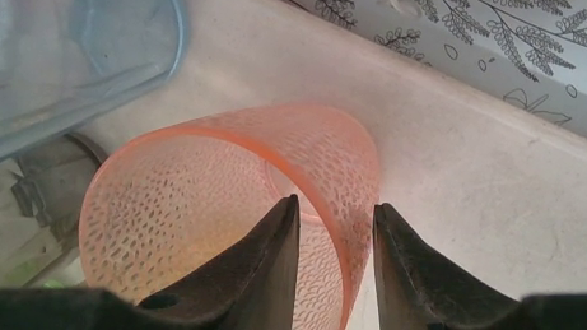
Right or left: which way to slide the gripper toward the blue tumbler located at (46, 35)?
Answer: Left!
The orange-pink tumbler located at (186, 213) is to the right of the end effector, true? (yes/no)
Answer: no
For the tray located at (504, 187), what's the left/right correction for the gripper?
Answer: Estimate: 0.068 m to the right.
